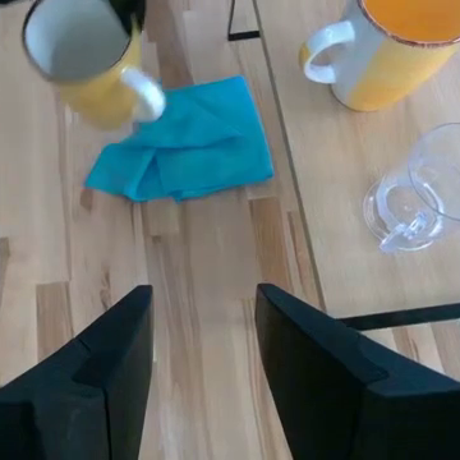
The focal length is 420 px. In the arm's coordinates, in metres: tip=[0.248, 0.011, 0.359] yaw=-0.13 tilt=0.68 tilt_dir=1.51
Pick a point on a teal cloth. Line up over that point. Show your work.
Teal cloth: at (194, 153)
Going straight down, the gripper lands at: (198, 353)
Offset right in the image ≈ -0.001 m
Offset up in the image ≈ 0.240 m
Image right, in the arm's axes = (cos(yaw), sin(yaw)) = (cos(-0.13), sin(-0.13)) = (0.992, -0.130)
Image up, in the arm's axes = (-sin(yaw), cos(yaw)) = (0.130, 0.992)
Move = offset right × image right + offset up × image up = -0.001 × (0.992, -0.130) + 0.240 × (0.130, 0.992) = (0.030, 0.238) m
Goal = tip + move = (0.248, 0.011) + (0.030, 0.238) = (0.278, 0.249) m
Length of the move = √(0.030² + 0.238²) = 0.240 m
Lined up before moving (within 0.02 m)? 0.240 ≥ 0.02, so no
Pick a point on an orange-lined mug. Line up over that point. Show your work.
Orange-lined mug: at (405, 23)
Going straight down, the gripper lands at: (198, 353)
Offset right in the image ≈ 0.159 m
Offset up in the image ≈ 0.234 m
Image right, in the arm's axes = (cos(yaw), sin(yaw)) = (cos(-0.13), sin(-0.13)) = (0.992, -0.130)
Image up, in the arm's axes = (-sin(yaw), cos(yaw)) = (0.130, 0.992)
Move = offset right × image right + offset up × image up = 0.159 × (0.992, -0.130) + 0.234 × (0.130, 0.992) = (0.188, 0.211) m
Goal = tip + move = (0.248, 0.011) + (0.188, 0.211) = (0.436, 0.222) m
Length of the move = √(0.188² + 0.211²) = 0.283 m
Lined up before moving (within 0.02 m)? 0.283 ≥ 0.02, so no
